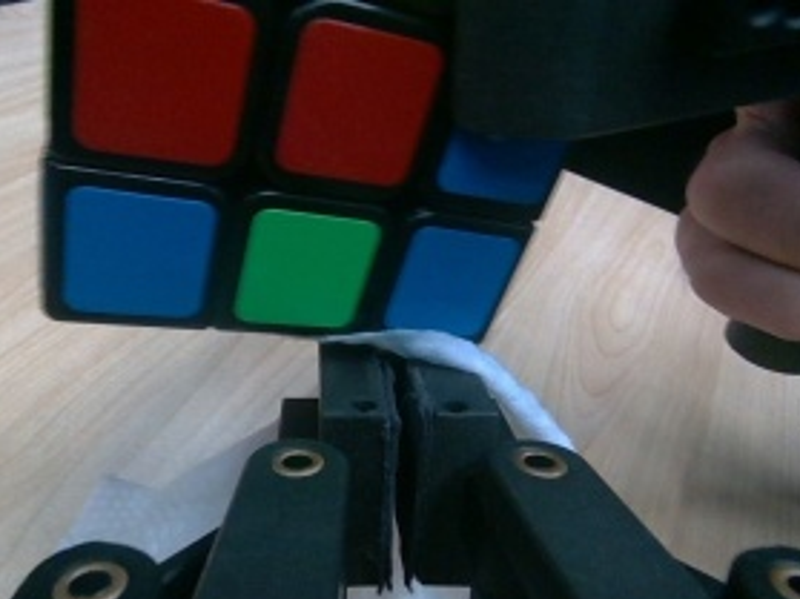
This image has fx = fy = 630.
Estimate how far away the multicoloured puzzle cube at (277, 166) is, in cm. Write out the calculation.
Actual span ≈ 4.7 cm
Edge pixels: (47, 162), (557, 171)
Span in pixels = √((557 − 47)² + (171 − 162)²) = 510 px
Distance = focal length × actual span ÷ span in pixels = 630 × 4.7 ÷ 510 = 5.8 cm
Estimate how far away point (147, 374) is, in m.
0.224
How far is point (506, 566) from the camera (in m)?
0.079
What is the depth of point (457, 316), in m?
0.070
